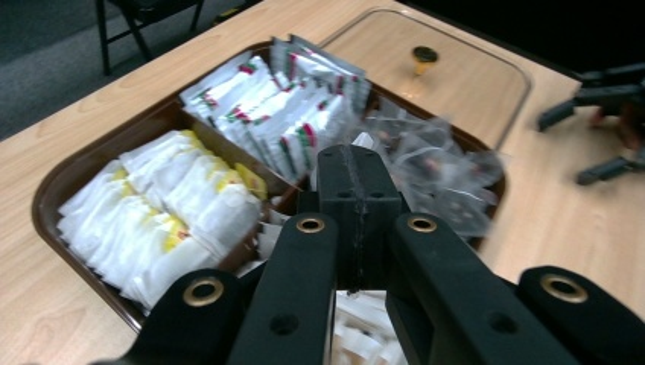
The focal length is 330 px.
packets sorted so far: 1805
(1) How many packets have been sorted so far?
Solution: 1805 packets
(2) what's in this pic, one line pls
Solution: A black gripper over a brown divided tray of small packets and clear plastic bags on a light wood-look table.
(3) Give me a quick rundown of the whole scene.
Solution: A dark brown divided tray sits on a light wood-look table, with white packets with yellow marks in one section, silvery white packets with red and green marks in another, and clear plastic bags in a third. Black gripper parts fill the bottom of the view, and another dark gripper-like device is partly visible at the right edge. A small round item with a dark top and a yellowish body is on the table behind the tray, and there are dark chair legs on the carpet at top left.
(4) the depth at the yellow-marked packets @ (171, 221)? In millimeters, please. Just the number.
Solution: 238
(5) What distance separates the spot at (347, 303) from the camera? In millimeters, please. Just the number.
Solution: 196
